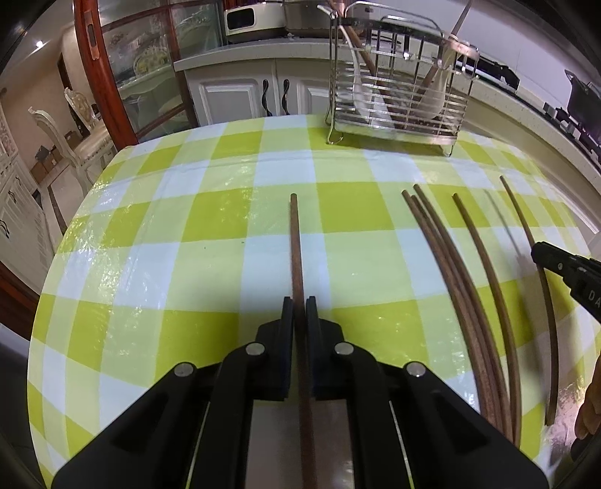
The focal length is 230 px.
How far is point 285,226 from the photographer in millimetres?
173

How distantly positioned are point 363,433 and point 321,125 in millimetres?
303

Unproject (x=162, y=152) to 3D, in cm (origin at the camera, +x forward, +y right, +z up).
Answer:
(26.1, -19.1, 13.1)

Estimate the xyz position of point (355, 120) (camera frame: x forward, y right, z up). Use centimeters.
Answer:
(20.8, 5.7, 13.0)

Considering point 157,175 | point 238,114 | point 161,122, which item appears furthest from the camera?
point 161,122

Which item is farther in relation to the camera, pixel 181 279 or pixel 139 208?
pixel 139 208

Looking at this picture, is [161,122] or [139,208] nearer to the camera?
[139,208]

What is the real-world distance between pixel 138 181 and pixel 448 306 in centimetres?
33.7

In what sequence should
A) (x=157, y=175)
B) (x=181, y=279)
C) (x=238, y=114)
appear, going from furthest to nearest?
1. (x=238, y=114)
2. (x=157, y=175)
3. (x=181, y=279)

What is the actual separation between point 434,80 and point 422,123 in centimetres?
5.6

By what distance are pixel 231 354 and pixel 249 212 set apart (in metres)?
0.129

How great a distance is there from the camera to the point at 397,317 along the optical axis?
129 millimetres

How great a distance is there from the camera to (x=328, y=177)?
20.5 cm

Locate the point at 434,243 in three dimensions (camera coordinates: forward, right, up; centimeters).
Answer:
(15.8, 10.4, 0.3)

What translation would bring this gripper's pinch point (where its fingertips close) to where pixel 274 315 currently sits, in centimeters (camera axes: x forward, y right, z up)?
(0.4, -1.5, -0.6)

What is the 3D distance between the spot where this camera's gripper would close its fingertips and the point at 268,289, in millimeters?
26

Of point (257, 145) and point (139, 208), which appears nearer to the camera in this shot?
point (139, 208)

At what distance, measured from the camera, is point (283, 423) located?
0.318ft

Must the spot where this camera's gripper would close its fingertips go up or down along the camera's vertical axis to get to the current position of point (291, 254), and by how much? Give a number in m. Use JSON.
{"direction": "up", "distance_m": 0.030}

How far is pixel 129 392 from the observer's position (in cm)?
10.0

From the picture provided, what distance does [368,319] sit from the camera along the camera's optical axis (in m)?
0.130

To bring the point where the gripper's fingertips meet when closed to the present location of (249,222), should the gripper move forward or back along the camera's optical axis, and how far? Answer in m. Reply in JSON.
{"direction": "forward", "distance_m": 0.046}

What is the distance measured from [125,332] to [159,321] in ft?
0.110

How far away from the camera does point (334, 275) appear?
14.8cm

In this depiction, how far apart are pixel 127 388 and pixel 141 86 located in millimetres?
2009

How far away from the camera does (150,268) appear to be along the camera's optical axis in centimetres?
15.5

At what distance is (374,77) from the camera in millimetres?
175
